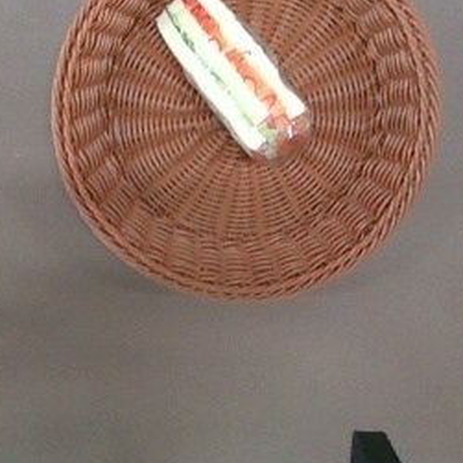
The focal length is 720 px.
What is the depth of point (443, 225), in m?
0.622
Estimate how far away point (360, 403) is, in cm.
66.5
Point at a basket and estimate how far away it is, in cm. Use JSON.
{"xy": [139, 185], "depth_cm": 59.8}
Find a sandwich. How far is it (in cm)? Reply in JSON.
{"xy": [233, 71], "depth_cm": 48.6}
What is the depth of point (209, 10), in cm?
51.4
